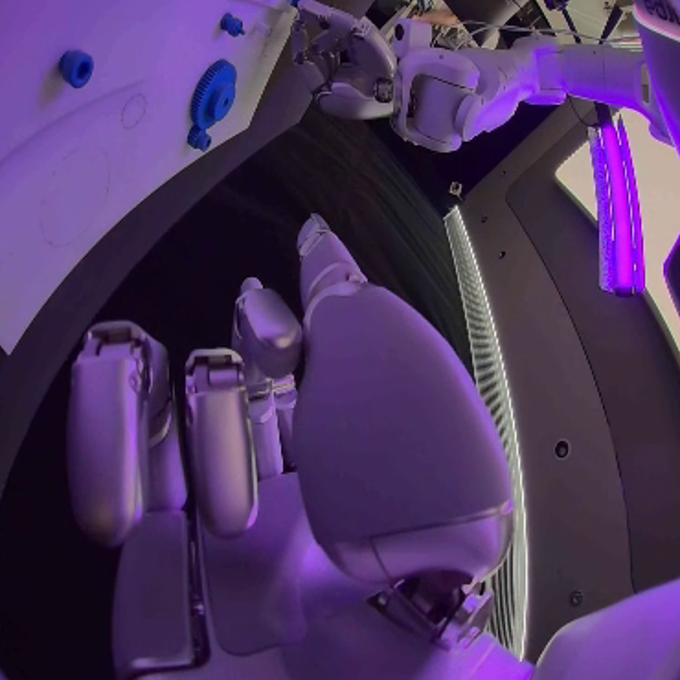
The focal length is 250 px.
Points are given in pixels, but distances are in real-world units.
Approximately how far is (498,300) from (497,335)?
0.235 metres

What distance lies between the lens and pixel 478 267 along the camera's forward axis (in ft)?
6.256

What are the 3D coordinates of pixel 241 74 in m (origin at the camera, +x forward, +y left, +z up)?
(0.208, 0.110, 0.248)

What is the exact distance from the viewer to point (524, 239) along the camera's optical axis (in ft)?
5.248

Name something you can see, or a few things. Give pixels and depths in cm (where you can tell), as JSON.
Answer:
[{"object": "white task board", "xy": [109, 89]}, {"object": "black table", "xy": [136, 219], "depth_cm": 21.1}, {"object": "gear", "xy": [212, 90], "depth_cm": 16.6}]

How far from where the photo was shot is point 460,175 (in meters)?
2.307

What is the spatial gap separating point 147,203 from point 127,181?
0.087m

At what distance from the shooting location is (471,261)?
6.598 feet

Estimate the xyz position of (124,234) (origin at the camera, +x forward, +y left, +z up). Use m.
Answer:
(0.198, 0.238, 0.092)

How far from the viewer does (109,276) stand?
201mm

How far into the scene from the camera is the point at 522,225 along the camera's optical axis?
5.414 ft

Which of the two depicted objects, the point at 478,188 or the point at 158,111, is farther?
the point at 478,188

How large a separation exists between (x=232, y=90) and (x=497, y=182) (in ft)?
9.053

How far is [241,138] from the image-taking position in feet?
1.213

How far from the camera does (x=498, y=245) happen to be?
179.8 cm

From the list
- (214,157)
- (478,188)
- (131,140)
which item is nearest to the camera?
(131,140)

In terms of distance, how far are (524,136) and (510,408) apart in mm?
2371

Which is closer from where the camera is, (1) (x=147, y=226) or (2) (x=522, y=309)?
(1) (x=147, y=226)
